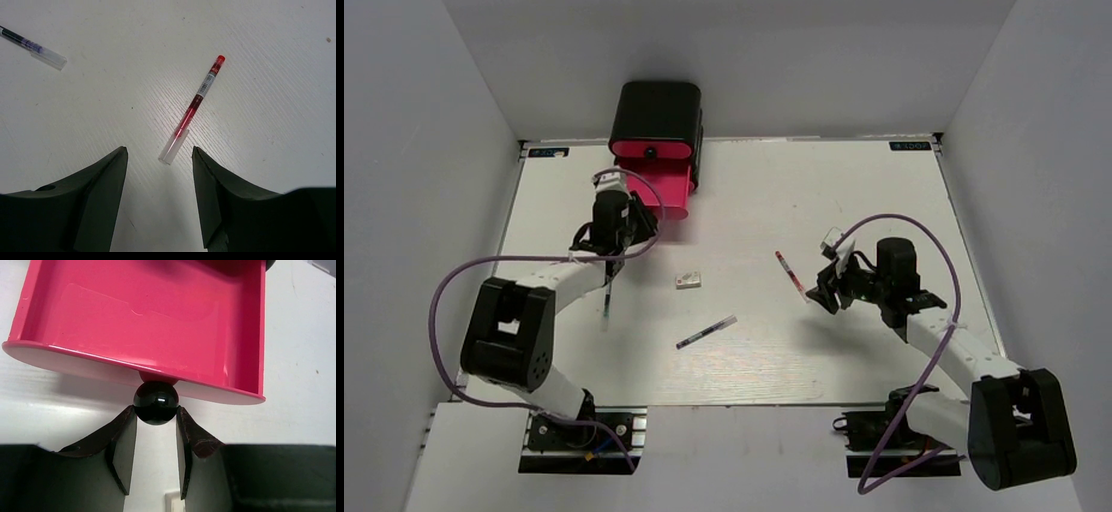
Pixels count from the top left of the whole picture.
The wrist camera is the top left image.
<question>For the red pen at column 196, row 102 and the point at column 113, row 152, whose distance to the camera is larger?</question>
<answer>the red pen at column 196, row 102</answer>
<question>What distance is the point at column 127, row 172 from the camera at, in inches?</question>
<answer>~8.7 in</answer>
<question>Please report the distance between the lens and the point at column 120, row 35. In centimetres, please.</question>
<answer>~25.3 cm</answer>
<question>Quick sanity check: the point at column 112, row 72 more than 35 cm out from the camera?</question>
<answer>no</answer>
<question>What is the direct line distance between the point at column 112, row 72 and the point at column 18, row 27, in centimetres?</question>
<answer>~13.4 cm</answer>
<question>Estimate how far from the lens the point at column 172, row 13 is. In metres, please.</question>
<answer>~0.261 m</answer>
